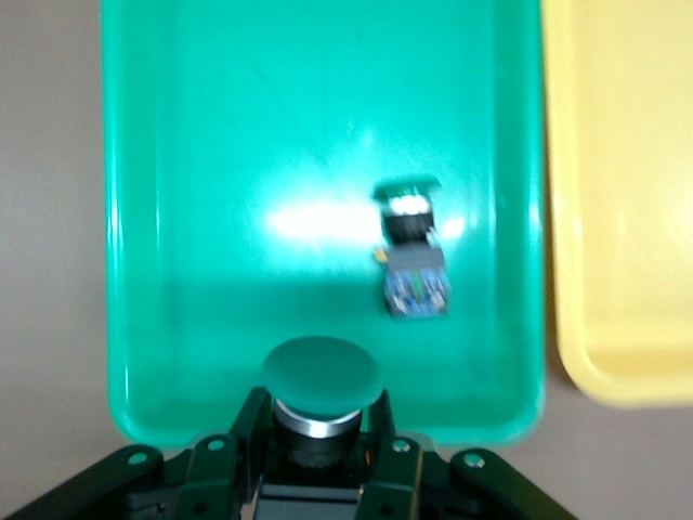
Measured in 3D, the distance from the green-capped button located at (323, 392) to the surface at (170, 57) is 24.0 centimetres.
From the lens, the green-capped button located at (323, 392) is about 12.3 centimetres away.
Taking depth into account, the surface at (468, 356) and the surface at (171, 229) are 20.3 centimetres apart.
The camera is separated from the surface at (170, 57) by 26.1 centimetres.
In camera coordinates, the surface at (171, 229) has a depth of 26.3 centimetres.
